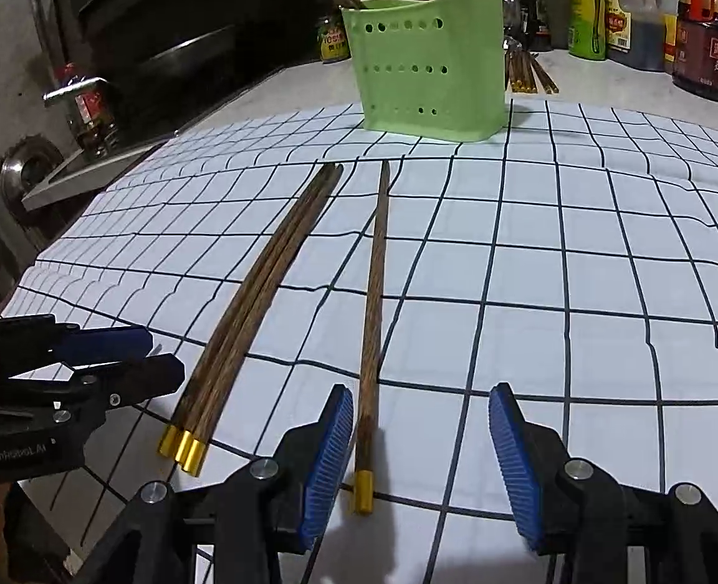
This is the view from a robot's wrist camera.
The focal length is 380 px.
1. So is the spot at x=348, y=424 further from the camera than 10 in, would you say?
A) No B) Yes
A
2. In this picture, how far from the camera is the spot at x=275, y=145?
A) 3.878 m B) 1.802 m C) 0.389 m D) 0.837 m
C
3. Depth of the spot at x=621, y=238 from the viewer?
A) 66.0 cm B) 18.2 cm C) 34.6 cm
B
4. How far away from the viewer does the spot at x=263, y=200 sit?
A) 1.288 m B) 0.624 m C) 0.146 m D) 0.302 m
D
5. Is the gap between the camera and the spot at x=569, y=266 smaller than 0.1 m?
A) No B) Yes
A
